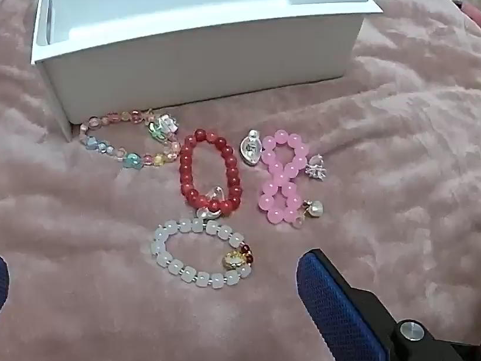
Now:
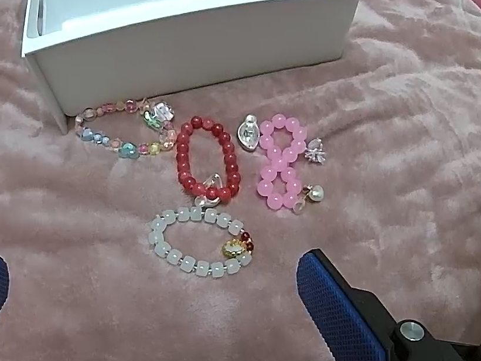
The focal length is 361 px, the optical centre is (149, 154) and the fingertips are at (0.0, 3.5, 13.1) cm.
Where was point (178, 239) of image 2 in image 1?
[180, 250]
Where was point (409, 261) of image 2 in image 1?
[405, 278]
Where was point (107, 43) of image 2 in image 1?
[117, 55]
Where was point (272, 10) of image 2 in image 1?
[279, 28]
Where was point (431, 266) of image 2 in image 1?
[426, 283]
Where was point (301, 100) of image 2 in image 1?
[304, 116]
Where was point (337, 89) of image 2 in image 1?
[339, 106]
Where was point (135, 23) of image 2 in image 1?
[145, 36]
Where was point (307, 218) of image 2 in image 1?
[306, 232]
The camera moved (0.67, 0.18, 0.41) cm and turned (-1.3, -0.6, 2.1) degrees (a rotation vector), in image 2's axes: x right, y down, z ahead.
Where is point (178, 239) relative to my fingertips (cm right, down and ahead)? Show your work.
In image 1: (180, 250)
Lens distortion: small
Without the rotation = (180, 250) rotated by (1.3, 0.6, -2.1) degrees = (187, 240)
Disparity in x = 187 − 178 = 9 px, too small to triangulate
Depth ≈ 24.3 cm
Right of the camera = (x − centre x) × depth ÷ focal length = (178 − 149) × 24.3 ÷ 361 = 2.0 cm
Down from the camera = (y − centre y) × depth ÷ focal length = (239 − 154) × 24.3 ÷ 361 = 5.7 cm
From the fingertips = (right, down, depth) − fingertips = (2.0, 5.7, 24.3) − (0.0, 3.5, 13.1) = (2.0, 2.2, 11.2) cm
Would closing now pinch that exact spot? no
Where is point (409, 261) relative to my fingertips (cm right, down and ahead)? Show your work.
In image 1: (405, 278)
Lens distortion: too large to triangulate
Depth ≈ 19.8 cm
Right of the camera ≈ 18.4 cm
Down from the camera ≈ 7.5 cm
From the fingertips = (right, down, depth) − fingertips = (18.4, 7.5, 19.8) − (0.0, 3.5, 13.1) = (18.4, 4.0, 6.7) cm
Would closing now pinch that exact spot? no
